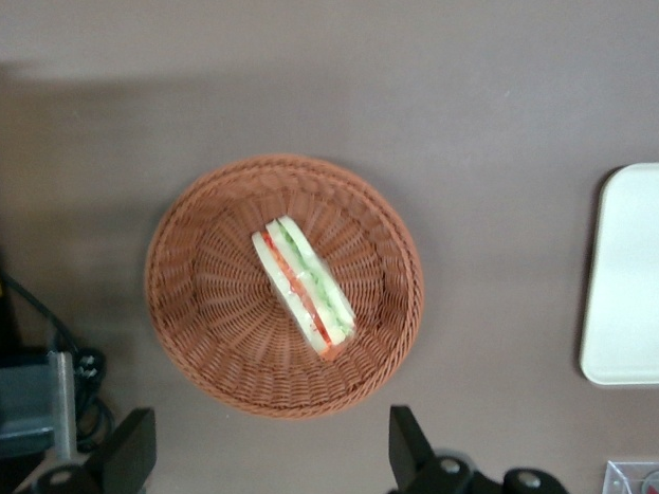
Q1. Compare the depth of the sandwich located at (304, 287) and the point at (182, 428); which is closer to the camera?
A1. the sandwich located at (304, 287)

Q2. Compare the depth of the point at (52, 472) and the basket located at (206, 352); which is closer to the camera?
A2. the point at (52, 472)

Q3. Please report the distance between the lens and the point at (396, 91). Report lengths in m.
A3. 0.434 m

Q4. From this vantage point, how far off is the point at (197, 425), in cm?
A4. 53.2 cm

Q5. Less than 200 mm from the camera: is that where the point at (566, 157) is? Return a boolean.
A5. false

